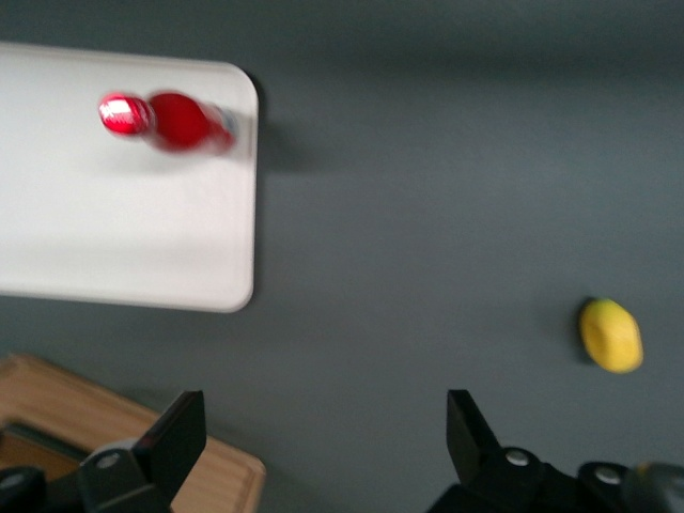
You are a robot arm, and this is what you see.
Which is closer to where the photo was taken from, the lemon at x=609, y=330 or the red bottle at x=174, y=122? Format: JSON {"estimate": "red bottle"}
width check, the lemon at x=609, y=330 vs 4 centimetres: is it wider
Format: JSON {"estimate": true}
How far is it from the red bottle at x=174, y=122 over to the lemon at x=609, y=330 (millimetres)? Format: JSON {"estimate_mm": 470}
